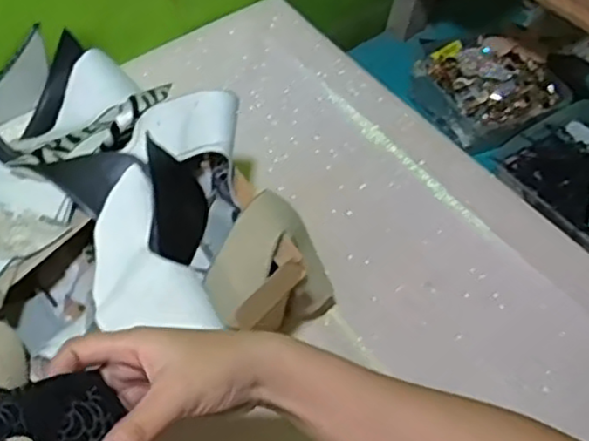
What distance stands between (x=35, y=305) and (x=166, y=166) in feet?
0.550

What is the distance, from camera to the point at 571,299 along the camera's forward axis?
682mm

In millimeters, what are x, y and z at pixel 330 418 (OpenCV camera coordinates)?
(17, 110, 409)

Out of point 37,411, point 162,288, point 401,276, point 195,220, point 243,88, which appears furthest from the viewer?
point 243,88

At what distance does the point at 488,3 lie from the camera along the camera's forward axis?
110.5 centimetres

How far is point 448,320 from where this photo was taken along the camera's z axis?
26.27 inches

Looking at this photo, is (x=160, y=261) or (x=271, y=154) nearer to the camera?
(x=160, y=261)

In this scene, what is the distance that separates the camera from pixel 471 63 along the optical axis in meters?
0.933

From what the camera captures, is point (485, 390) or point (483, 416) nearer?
point (483, 416)

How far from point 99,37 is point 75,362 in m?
0.490

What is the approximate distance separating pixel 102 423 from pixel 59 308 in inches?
9.47

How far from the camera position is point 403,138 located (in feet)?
2.487

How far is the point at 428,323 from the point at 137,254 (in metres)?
0.281

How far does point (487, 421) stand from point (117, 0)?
0.580 m

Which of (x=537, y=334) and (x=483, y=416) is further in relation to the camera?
(x=537, y=334)

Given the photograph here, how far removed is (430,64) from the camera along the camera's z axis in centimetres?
94.3

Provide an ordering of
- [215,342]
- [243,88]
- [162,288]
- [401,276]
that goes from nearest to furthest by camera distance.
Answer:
[215,342] → [162,288] → [401,276] → [243,88]

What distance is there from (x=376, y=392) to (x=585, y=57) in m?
0.832

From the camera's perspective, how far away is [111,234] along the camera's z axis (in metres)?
0.553

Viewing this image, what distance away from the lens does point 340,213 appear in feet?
2.298

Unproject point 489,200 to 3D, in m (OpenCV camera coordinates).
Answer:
(0.189, -0.024, 0.726)

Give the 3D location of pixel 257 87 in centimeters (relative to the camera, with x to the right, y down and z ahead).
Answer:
(-4.4, -15.5, 78.9)

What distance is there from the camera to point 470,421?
0.416 m
